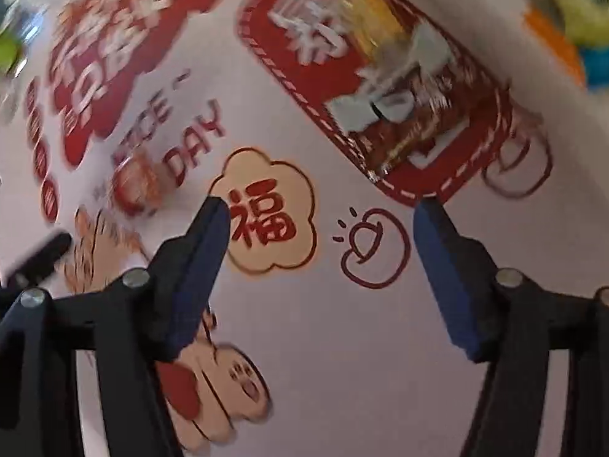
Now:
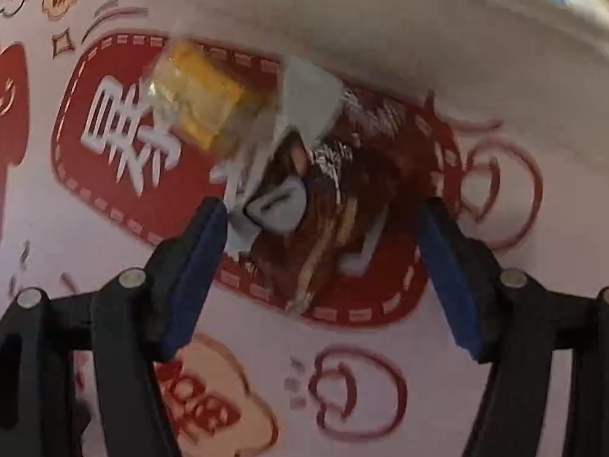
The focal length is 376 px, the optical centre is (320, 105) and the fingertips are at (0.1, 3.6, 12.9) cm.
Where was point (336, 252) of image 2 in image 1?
[413, 147]
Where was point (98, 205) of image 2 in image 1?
[266, 62]
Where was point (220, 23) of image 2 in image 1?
out of view
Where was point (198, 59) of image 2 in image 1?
out of view
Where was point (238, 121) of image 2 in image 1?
[390, 45]
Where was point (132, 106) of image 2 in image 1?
[320, 7]
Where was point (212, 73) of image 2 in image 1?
[385, 9]
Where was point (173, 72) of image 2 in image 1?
out of view
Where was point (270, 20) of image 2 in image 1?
out of view
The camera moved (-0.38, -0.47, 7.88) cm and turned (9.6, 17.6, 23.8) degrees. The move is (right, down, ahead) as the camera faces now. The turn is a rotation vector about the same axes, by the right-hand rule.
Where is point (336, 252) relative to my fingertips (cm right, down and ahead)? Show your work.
Same point in image 1: (413, 147)
Lens distortion: too large to triangulate
Depth by eye ≈ 11.7 cm
Right of the camera ≈ 0.5 cm
Down from the camera ≈ 4.8 cm
Offset = (right, down, depth) - fingertips = (0.5, 4.8, 11.7) - (0.1, 3.6, 12.9) = (0.4, 1.2, -1.2) cm
Between the fingers? yes
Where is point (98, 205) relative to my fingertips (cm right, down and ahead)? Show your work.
Same point in image 1: (266, 62)
Lens distortion: too large to triangulate
Depth by eye ≈ 15.9 cm
Right of the camera ≈ -11.1 cm
Down from the camera ≈ 4.9 cm
Offset = (right, down, depth) - fingertips = (-11.1, 4.9, 15.9) - (0.1, 3.6, 12.9) = (-11.2, 1.3, 3.0) cm
Between the fingers? no
